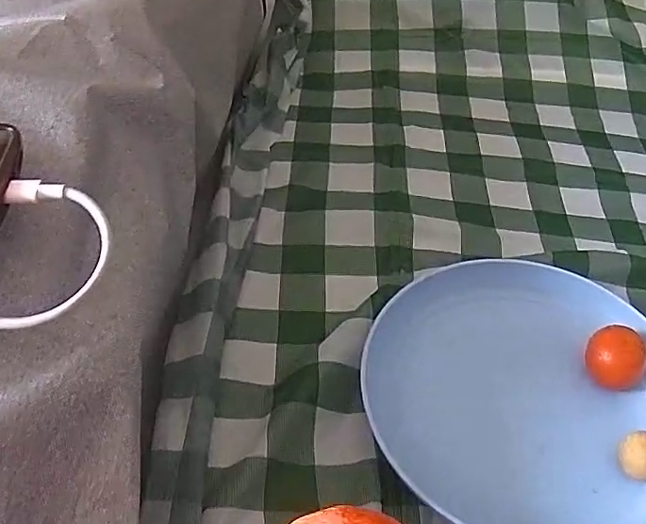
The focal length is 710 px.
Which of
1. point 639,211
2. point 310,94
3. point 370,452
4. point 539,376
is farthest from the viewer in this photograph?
point 310,94

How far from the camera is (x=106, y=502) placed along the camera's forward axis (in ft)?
0.785

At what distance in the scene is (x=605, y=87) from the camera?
61.9 cm

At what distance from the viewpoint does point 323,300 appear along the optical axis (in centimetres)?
43.7

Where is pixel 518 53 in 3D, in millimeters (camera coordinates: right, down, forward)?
(181, -205, 635)

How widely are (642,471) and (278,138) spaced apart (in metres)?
0.364

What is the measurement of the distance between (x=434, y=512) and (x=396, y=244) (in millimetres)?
197

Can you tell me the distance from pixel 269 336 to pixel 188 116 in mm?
138

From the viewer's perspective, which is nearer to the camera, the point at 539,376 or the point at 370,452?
the point at 370,452

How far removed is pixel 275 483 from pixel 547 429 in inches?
6.01

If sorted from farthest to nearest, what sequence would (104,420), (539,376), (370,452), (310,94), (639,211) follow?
1. (310,94)
2. (639,211)
3. (539,376)
4. (370,452)
5. (104,420)

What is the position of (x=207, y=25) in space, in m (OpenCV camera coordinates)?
(-0.076, -0.158, 0.443)

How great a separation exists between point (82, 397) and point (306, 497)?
13.9cm

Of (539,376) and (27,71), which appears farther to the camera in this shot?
(539,376)

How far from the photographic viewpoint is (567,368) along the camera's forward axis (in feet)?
1.296

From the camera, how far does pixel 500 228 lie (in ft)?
1.620

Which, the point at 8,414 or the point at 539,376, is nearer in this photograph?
the point at 8,414

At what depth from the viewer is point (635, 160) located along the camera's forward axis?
56.4 cm

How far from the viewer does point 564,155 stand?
1.837 feet

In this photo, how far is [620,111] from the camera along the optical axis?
60.9 centimetres

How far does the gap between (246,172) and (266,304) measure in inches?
4.88

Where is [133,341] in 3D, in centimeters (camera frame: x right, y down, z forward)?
(-7.6, 3.0, 27.2)

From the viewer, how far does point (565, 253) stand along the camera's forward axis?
0.459 m
